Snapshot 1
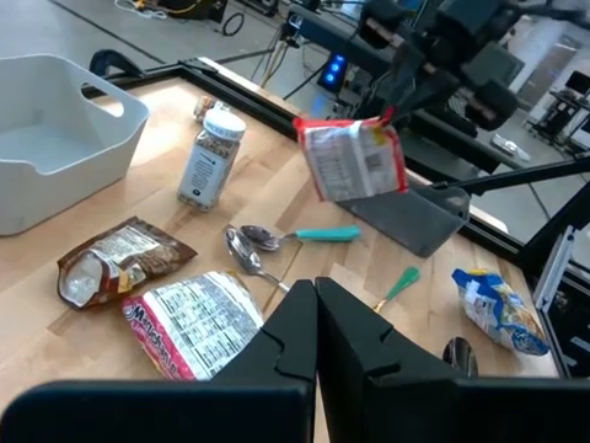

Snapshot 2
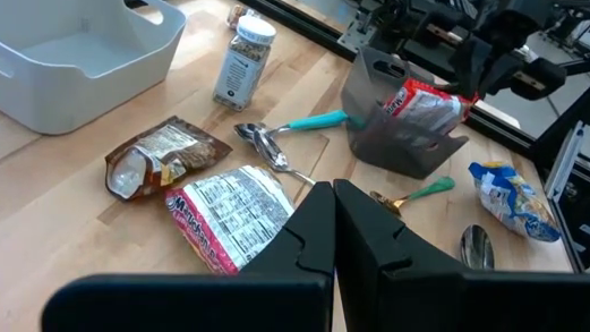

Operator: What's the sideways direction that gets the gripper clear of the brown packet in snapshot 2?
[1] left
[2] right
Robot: [2] right
